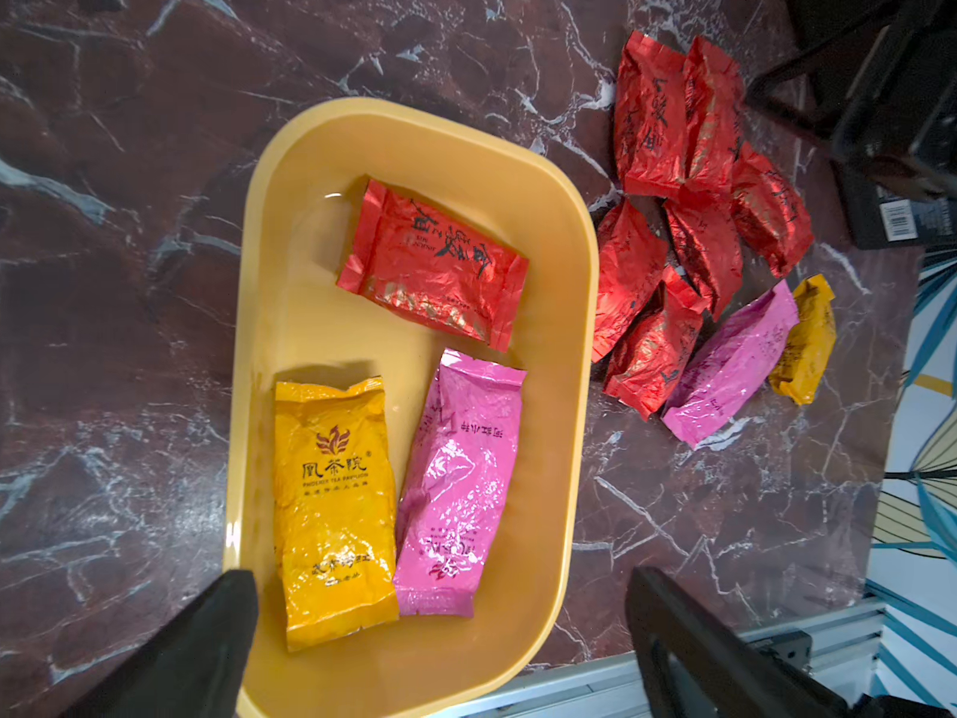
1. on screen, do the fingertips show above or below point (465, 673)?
In the image, the fingertips are above point (465, 673).
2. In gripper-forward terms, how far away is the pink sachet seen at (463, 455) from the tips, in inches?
Roughly 4.3 inches ahead of the tips.
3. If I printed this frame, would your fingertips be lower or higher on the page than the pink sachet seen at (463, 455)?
The fingertips are lower in the frame.
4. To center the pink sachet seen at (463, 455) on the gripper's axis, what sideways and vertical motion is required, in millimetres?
The in-plane displacement from the gripper axis to the pink sachet seen at (463, 455) amounts to 13 millimetres to the right and 53 millimetres down.
